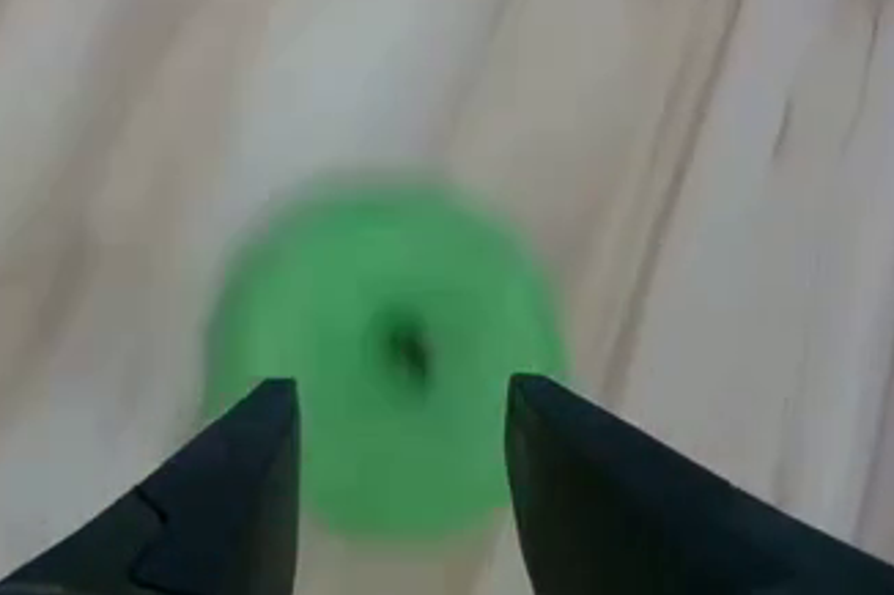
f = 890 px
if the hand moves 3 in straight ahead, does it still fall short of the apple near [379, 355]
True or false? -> False.
